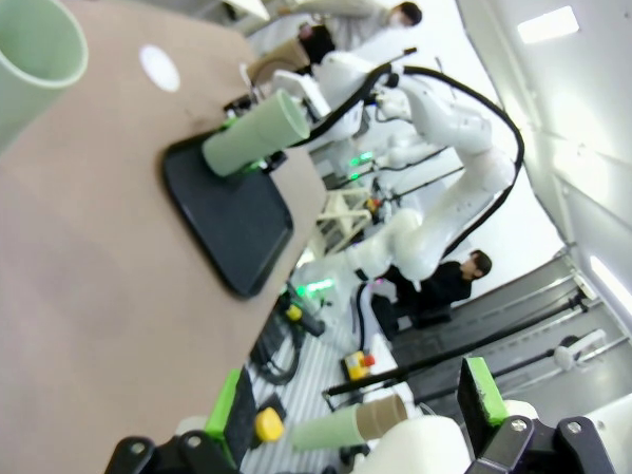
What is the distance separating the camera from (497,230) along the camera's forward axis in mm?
3981

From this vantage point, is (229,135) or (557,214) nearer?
(229,135)

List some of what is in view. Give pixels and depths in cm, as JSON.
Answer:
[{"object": "bare coaster", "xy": [159, 68], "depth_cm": 57.9}]

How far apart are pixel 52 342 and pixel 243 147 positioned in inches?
15.92

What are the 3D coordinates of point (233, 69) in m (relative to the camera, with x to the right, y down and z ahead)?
(-0.213, -0.431, 0.908)

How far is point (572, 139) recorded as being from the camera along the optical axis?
3015 mm

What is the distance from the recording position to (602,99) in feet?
6.962

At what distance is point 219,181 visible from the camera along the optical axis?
0.643 metres

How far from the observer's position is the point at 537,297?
11.870 feet

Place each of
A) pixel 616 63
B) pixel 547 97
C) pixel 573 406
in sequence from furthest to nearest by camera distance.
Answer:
pixel 547 97
pixel 573 406
pixel 616 63

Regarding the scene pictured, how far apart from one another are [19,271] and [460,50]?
4.149 metres

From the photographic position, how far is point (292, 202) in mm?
937

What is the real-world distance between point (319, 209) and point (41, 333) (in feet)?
3.004

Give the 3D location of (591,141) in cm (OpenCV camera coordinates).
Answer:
(237.3, -82.8, 263.7)

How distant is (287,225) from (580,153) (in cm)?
341.6

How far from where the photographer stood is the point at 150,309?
39.7 cm

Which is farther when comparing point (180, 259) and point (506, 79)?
point (506, 79)

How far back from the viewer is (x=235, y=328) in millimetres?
531
